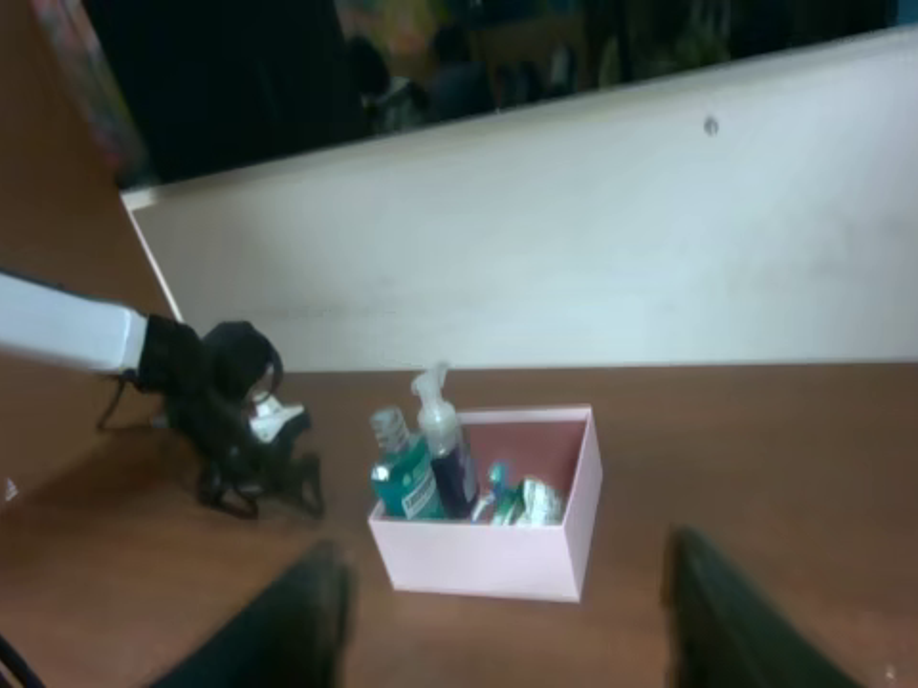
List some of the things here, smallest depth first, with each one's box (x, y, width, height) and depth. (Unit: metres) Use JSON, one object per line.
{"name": "green mouthwash bottle", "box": [371, 407, 73, 113], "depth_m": 0.599}
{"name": "clear pump bottle", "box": [411, 363, 67, 157], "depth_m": 0.679}
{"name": "pink box", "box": [369, 407, 233, 195], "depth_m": 0.719}

